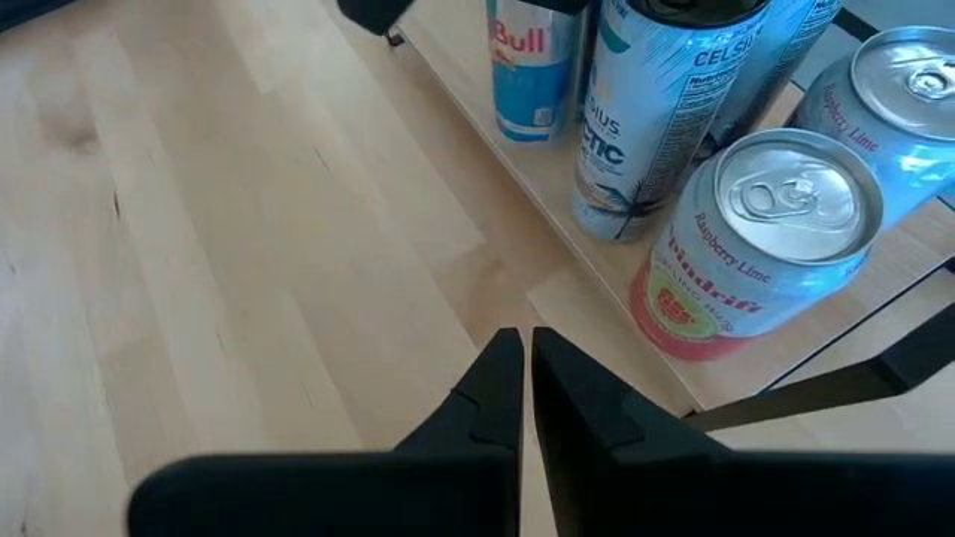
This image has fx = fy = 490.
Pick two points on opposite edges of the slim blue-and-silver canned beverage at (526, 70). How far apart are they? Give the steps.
Physical span ≈ 4.6 cm
Endpoints: (493, 70), (573, 70)
Apparent span = 573 − 493 = 80 px
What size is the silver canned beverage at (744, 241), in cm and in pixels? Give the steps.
Physical span ≈ 12.1 cm
Endpoints: (631, 310), (866, 168)
Apparent span = √((866 − 631)² + (310 − 168)²) = 275 px
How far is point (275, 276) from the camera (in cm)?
35.5
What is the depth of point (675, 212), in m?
0.193
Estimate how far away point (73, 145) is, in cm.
42.7
